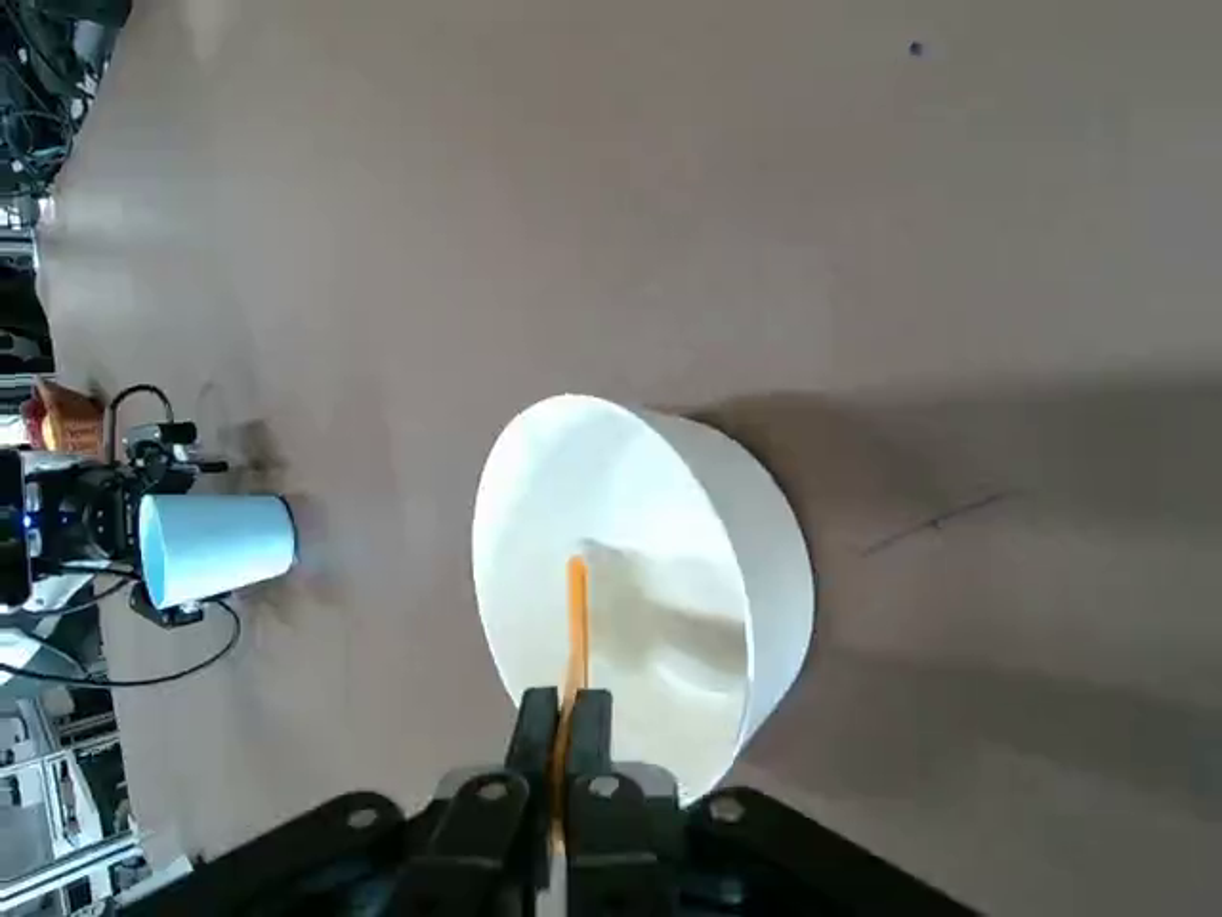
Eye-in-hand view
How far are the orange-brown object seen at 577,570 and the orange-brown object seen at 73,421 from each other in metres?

1.038 m

